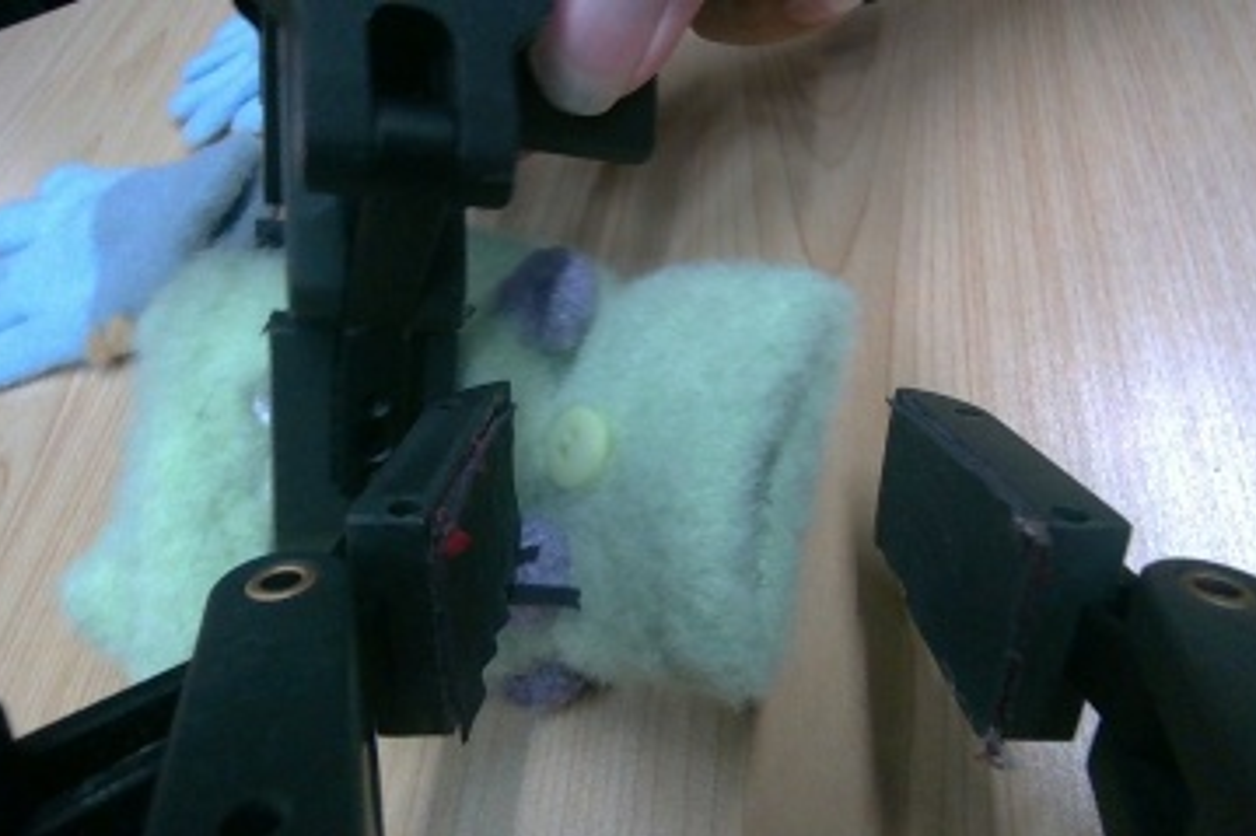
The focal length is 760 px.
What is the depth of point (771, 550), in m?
0.090
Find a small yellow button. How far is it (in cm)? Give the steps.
Pixel: (582, 442)
Endpoints: (560, 485), (596, 413)
Size in pixels = √((596 - 560)² + (485 - 413)²) = 80 px
Real size ≈ 1.0 cm
Distance from the camera = focal length × real size / size in pixels = 760 × 1.0 / 80 = 9.5 cm
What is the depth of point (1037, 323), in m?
0.124
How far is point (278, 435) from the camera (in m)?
0.087
